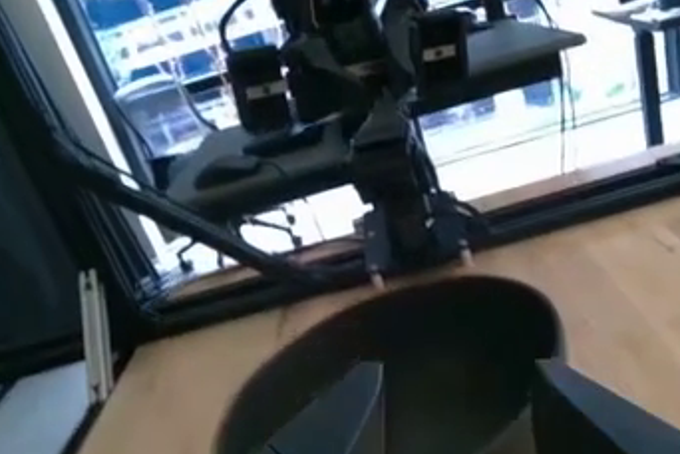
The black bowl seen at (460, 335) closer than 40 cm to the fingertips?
Yes.
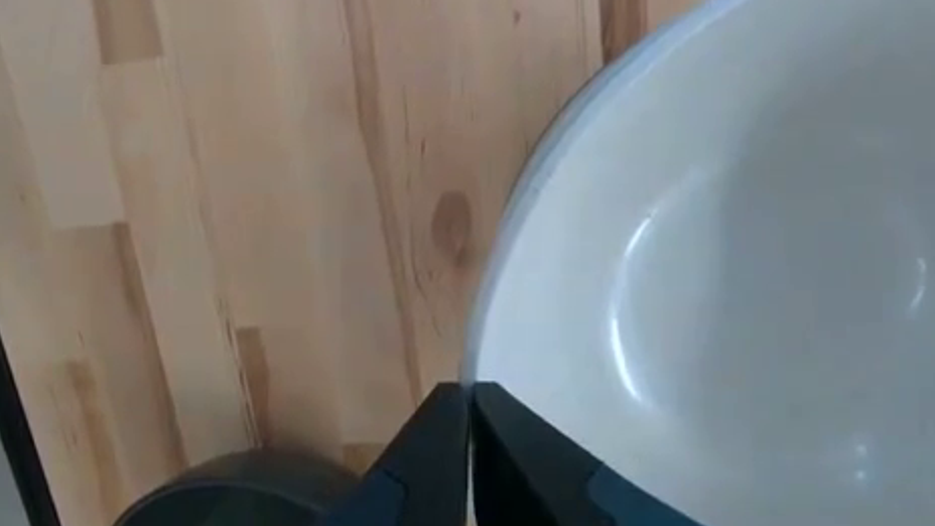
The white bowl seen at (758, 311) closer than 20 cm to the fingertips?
Yes.
